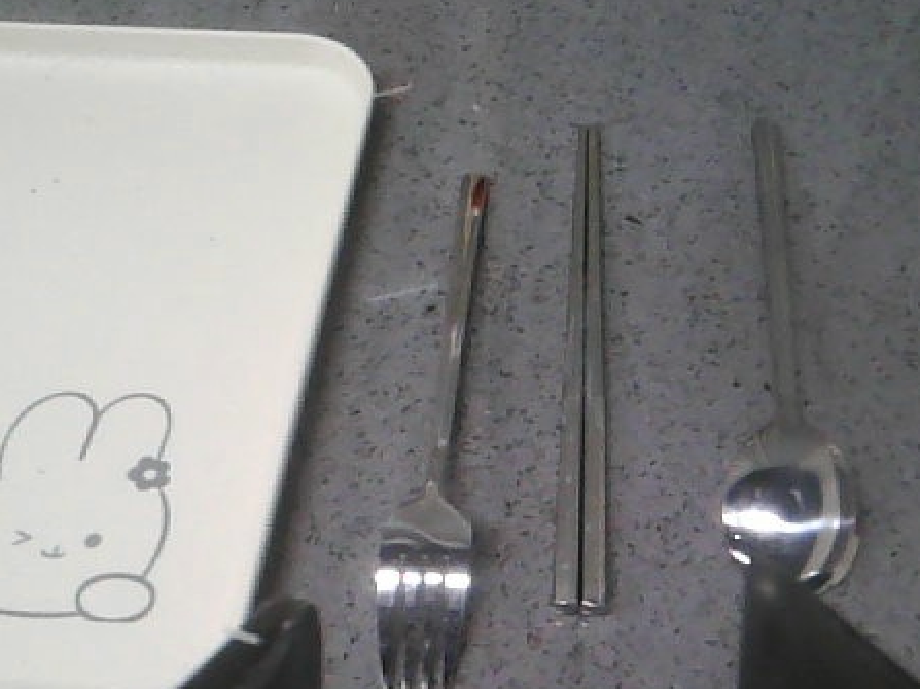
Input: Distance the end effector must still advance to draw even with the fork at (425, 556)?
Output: About 5.4 inches.
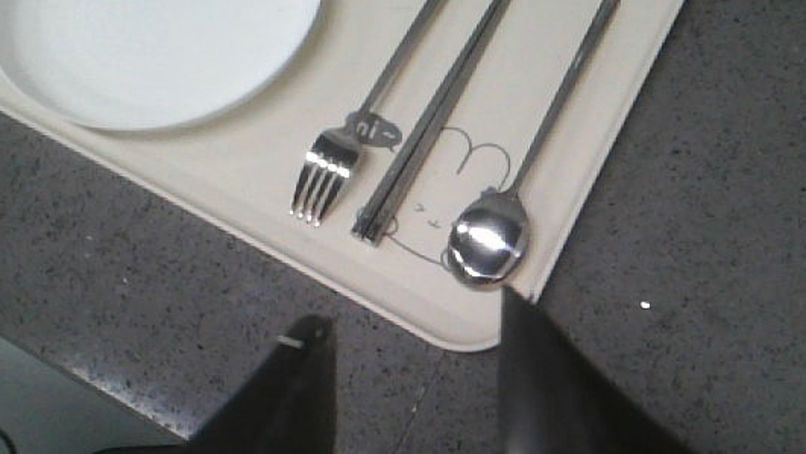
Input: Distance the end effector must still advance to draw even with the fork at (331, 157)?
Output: About 9.8 inches.
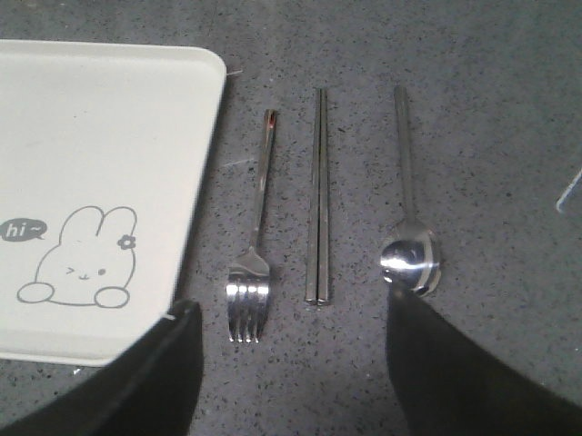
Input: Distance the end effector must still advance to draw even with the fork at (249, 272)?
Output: About 5.6 inches.
